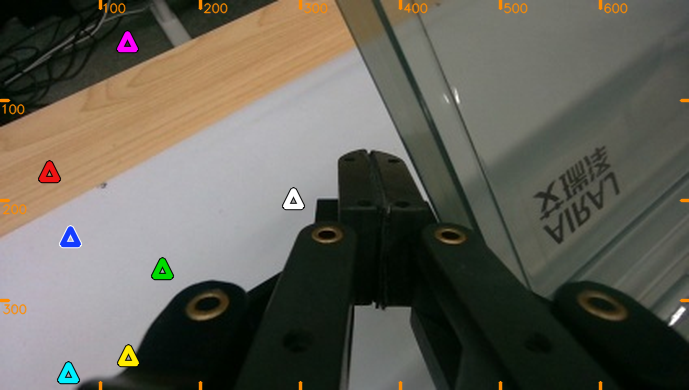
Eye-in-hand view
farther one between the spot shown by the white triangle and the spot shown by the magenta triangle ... The spot shown by the magenta triangle
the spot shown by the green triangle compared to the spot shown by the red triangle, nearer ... The spot shown by the green triangle
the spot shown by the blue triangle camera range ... 15 cm
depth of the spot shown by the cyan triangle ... 12 cm
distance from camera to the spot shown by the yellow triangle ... 12 cm
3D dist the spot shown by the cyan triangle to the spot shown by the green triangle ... 4 cm
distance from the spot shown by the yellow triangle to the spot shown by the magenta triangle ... 155 cm
